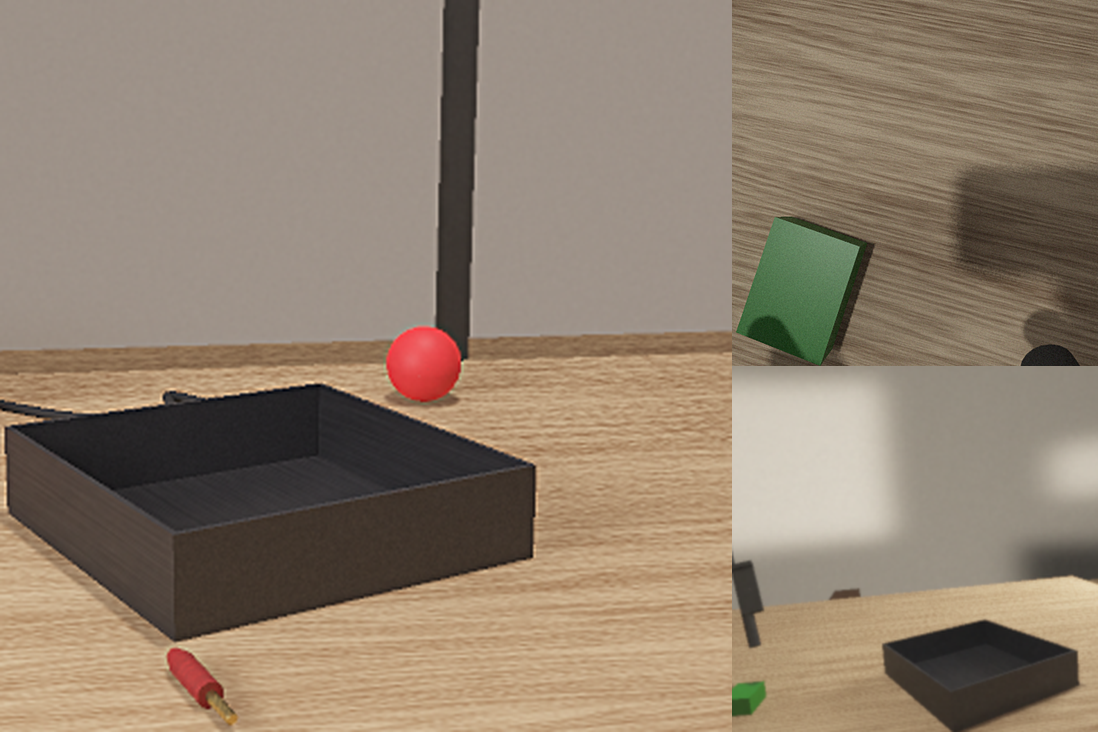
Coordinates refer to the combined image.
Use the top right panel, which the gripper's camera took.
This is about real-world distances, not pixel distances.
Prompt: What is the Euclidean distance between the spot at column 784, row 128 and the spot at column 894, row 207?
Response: Approximately 5 cm.

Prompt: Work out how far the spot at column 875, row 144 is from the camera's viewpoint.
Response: Approximately 17 cm.

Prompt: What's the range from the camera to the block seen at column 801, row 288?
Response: Approximately 15 cm.

